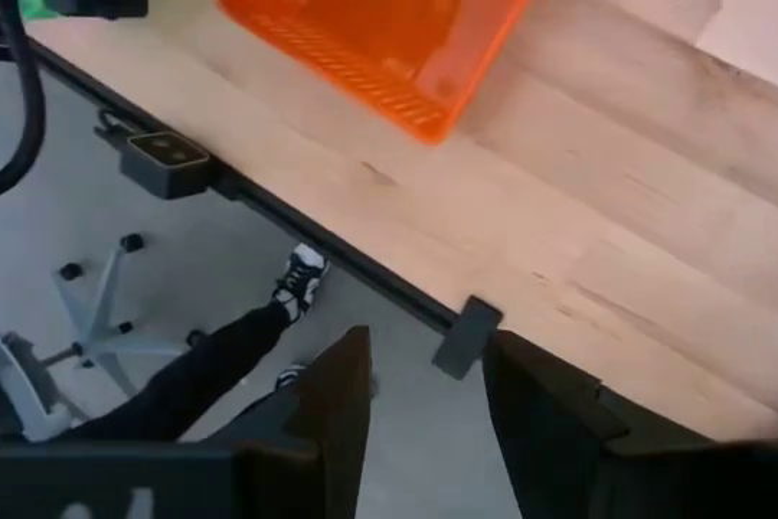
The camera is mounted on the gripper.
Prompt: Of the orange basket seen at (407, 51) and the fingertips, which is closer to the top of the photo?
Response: The orange basket seen at (407, 51)

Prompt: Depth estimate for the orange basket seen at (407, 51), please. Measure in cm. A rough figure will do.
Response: 28 cm

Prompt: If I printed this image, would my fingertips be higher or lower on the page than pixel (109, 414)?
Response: Higher

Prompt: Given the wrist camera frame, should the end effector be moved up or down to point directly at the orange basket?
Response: Up

